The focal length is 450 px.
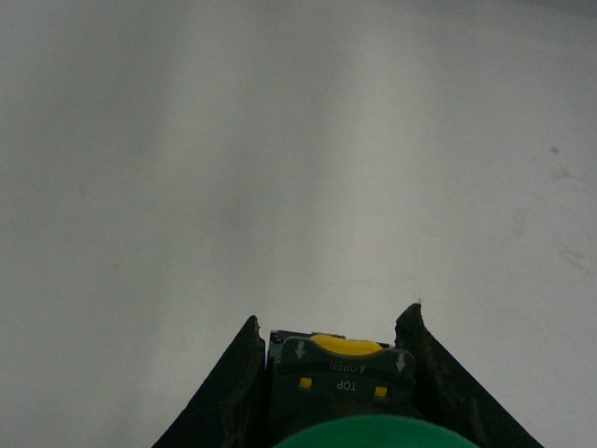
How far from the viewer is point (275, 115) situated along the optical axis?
26.1 cm

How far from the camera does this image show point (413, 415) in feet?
0.26

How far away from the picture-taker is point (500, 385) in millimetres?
223

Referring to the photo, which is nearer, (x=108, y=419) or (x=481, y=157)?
(x=108, y=419)

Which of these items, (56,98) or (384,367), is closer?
(384,367)

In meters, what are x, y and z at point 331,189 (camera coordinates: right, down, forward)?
(0.018, -0.019, 0.249)

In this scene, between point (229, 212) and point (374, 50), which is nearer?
point (229, 212)

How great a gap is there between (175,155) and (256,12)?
11.6 cm

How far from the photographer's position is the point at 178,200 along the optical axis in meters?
0.23

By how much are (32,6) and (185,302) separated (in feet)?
0.67

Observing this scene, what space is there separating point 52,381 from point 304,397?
15.9cm

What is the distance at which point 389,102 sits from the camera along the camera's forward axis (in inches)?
11.04

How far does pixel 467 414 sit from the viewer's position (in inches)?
2.73

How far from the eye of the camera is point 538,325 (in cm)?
24.0

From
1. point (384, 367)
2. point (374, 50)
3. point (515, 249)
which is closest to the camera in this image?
point (384, 367)

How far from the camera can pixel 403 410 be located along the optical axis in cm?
7.9

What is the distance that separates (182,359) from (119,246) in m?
0.06

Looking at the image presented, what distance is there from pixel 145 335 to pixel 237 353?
0.14 meters

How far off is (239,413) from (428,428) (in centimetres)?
2.8

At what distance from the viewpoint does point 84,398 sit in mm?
190

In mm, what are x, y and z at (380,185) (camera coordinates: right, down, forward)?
(46, -21, 256)

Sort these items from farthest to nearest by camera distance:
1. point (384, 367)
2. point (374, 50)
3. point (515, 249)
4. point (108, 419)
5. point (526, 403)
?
point (374, 50), point (515, 249), point (526, 403), point (108, 419), point (384, 367)

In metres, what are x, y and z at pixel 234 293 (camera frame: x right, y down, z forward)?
(-0.031, 0.034, 0.217)
